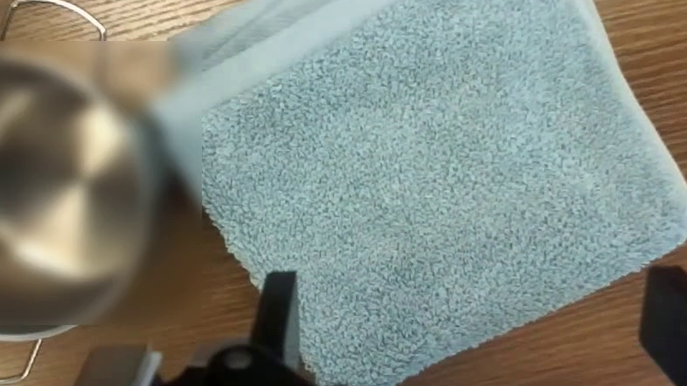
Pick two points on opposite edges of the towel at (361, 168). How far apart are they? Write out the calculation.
Real size ≈ 17.7 cm
Edges: (223, 235), (610, 49)
Size in pixels = √((610 − 223)² + (235 − 49)²) = 429 px
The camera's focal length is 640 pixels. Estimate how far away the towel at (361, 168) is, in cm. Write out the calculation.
Depth = focal length × real size ÷ size in pixels = 640 × 17.7 ÷ 429 = 26.4 cm
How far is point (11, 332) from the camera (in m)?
0.223
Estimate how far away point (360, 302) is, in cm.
28.0
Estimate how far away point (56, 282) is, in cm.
28.0
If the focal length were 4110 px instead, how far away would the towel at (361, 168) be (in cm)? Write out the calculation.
Depth = focal length × real size ÷ size in pixels = 4110 × 17.7 ÷ 429 = 169.6 cm
